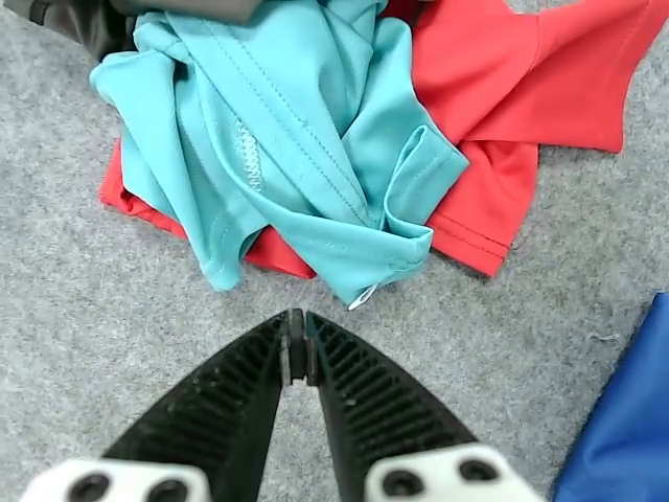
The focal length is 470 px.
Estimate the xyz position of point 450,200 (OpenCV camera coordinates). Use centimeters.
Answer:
(6.6, -2.3, 24.3)

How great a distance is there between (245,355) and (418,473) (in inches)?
2.09

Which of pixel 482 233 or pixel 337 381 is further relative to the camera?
pixel 482 233

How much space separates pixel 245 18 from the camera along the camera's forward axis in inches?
6.84

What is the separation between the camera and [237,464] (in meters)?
0.082

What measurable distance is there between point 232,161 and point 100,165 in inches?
3.89

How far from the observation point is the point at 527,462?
0.263 metres

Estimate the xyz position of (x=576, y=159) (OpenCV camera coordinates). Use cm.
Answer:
(13.4, -4.5, 25.1)

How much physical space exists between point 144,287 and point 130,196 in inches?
1.98

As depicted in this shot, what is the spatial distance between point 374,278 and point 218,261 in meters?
0.068

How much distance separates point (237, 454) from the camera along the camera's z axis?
0.270 ft

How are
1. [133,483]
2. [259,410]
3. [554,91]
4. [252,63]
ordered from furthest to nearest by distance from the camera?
[554,91] > [252,63] > [259,410] > [133,483]

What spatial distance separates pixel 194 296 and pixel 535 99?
0.641ft

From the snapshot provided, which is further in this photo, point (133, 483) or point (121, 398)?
point (121, 398)

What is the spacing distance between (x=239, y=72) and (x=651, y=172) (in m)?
0.220

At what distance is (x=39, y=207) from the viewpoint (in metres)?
0.245

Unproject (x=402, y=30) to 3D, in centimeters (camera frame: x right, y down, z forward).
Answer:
(3.4, -9.0, 20.0)

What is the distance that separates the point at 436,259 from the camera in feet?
0.830

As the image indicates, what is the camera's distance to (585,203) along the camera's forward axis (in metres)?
0.253

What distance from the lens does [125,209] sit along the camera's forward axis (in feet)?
0.739

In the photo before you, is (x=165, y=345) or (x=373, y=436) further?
(x=165, y=345)

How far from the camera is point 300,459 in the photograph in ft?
0.843

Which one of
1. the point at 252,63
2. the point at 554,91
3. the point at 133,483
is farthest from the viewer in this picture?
the point at 554,91
